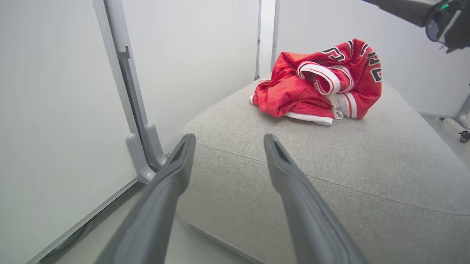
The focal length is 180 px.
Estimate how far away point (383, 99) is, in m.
0.443
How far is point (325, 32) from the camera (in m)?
1.164
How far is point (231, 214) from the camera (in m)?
0.333
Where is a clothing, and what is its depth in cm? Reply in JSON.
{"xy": [324, 86], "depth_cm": 32.4}
